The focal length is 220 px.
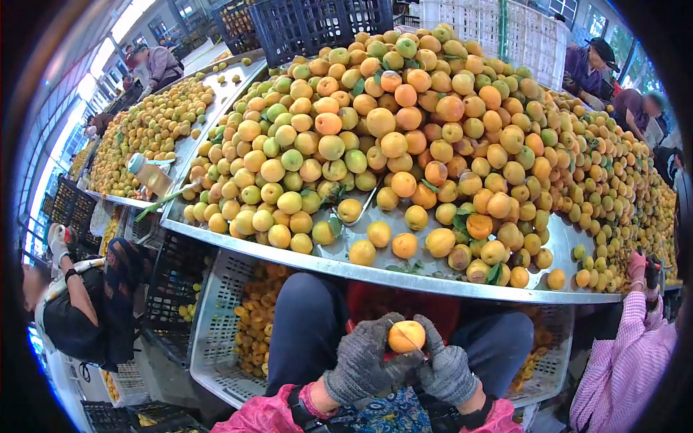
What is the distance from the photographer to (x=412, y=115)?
384 millimetres

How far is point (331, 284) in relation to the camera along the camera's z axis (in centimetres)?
40.7

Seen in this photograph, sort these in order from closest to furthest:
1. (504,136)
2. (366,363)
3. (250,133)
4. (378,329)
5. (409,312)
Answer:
1. (366,363)
2. (378,329)
3. (504,136)
4. (250,133)
5. (409,312)

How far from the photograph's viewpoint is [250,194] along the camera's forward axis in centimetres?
44.0

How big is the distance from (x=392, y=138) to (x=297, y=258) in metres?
0.285

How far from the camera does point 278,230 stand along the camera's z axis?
408 mm

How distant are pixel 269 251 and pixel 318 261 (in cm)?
10.3

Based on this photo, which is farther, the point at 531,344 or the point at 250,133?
the point at 250,133

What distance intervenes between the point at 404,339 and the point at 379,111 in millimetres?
391

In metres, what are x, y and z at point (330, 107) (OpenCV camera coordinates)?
(-0.048, -0.248, 0.397)

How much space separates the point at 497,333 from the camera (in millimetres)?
310

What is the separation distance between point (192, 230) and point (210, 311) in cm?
31.3

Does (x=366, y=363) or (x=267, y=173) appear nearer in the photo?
(x=366, y=363)

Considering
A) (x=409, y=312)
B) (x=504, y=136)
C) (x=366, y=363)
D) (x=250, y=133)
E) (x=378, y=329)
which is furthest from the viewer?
(x=409, y=312)

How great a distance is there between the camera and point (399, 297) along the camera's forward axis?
0.809 metres

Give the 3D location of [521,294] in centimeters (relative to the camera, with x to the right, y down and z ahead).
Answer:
(31.8, 12.1, 32.4)

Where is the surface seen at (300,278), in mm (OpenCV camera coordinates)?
(-92, 81, 364)

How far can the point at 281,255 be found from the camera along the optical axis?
40.2cm

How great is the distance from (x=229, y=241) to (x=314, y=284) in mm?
216

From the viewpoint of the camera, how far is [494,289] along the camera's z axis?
13.22 inches

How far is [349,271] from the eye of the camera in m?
0.372

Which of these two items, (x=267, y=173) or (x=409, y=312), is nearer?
(x=267, y=173)

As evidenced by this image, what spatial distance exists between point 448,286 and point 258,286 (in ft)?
2.212
